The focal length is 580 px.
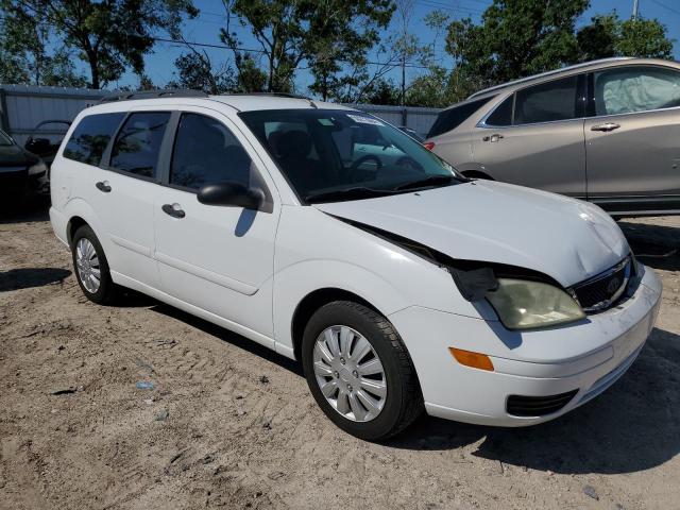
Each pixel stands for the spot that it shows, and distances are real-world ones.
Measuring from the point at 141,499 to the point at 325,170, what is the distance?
1.90 metres

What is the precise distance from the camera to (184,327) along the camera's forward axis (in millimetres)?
4371

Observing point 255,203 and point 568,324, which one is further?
point 255,203

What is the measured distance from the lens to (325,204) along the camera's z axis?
2996 millimetres

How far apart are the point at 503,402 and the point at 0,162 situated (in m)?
8.68

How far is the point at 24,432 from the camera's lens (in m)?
2.98

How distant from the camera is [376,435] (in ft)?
9.04

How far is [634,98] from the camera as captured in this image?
5.58 m

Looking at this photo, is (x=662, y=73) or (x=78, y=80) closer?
(x=662, y=73)

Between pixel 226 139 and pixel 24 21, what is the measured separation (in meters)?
24.7

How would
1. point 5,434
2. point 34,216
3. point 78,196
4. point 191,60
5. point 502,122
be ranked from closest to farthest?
point 5,434 < point 78,196 < point 502,122 < point 34,216 < point 191,60

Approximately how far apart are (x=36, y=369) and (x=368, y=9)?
2186 centimetres

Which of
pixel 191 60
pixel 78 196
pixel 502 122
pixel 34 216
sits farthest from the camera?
pixel 191 60

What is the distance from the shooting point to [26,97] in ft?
45.8

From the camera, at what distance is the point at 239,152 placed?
133 inches

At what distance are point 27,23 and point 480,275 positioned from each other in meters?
26.5

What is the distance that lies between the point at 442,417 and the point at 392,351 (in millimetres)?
364

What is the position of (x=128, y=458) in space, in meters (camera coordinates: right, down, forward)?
(-1.01, 0.97, 2.77)

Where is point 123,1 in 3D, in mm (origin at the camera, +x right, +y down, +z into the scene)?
(-8273, -9696, 22297)

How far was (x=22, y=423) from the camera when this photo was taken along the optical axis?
307 centimetres

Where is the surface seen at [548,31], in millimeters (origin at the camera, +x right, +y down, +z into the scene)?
(9416, -10087, 26281)

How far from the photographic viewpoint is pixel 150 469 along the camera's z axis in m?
2.69
